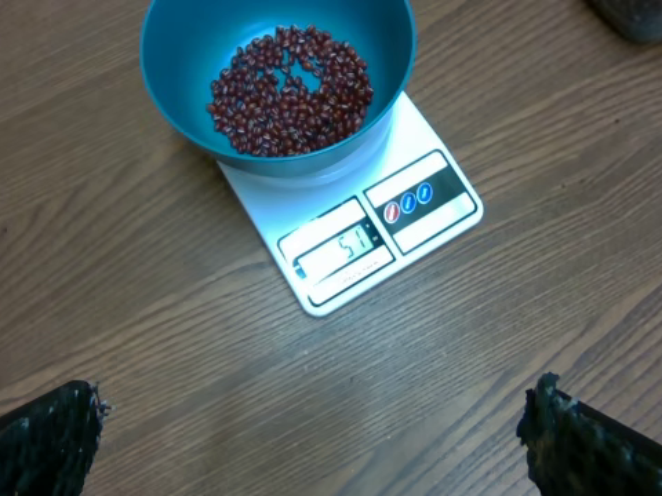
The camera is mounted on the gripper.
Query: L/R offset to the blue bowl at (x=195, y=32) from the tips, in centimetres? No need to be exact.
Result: 9 to the left
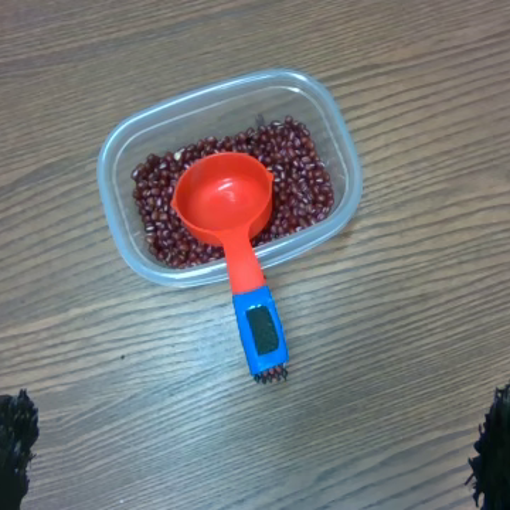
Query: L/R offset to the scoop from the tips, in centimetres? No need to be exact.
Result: 3 to the left
